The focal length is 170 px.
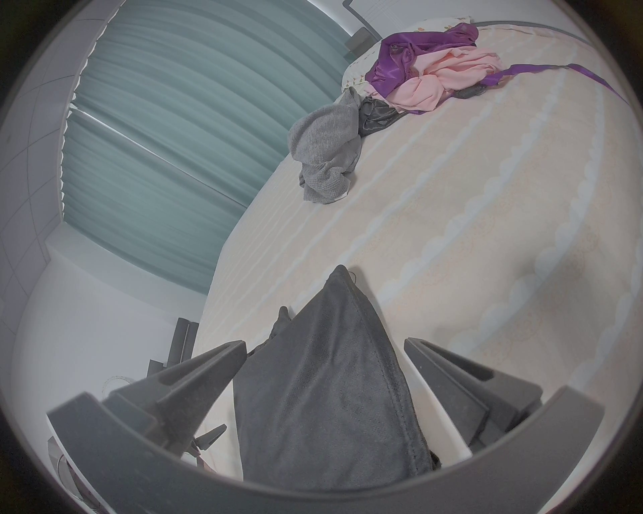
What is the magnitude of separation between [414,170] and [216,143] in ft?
5.064

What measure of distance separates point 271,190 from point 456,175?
816mm

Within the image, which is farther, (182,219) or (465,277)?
(182,219)

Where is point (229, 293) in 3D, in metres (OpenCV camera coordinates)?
(-0.335, 0.132, 0.581)

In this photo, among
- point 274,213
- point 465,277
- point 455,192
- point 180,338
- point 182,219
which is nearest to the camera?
point 465,277

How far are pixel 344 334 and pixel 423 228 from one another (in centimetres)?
12.9

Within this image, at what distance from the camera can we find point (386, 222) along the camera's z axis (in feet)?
0.629

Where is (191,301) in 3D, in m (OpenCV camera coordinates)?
(-1.832, 0.619, 2.054)

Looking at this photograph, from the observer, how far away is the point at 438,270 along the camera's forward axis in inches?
5.05

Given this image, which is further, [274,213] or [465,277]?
[274,213]

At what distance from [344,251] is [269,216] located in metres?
0.454

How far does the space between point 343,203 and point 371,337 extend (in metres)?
0.207

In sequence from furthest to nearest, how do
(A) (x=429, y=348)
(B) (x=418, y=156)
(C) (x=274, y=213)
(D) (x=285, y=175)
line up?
(D) (x=285, y=175) > (C) (x=274, y=213) > (B) (x=418, y=156) > (A) (x=429, y=348)

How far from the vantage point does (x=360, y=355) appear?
13.8 cm

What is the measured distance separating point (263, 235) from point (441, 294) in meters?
0.523

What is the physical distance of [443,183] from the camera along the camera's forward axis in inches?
5.97

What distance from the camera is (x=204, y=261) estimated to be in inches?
73.52

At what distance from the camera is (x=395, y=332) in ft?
0.442

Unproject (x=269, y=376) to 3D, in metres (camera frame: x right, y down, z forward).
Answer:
(-0.070, 0.162, 0.202)

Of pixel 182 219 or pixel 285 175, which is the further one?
pixel 182 219

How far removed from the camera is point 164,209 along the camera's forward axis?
4.363 ft

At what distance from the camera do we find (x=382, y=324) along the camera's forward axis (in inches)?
5.75

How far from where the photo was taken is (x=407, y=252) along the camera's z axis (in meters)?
0.157
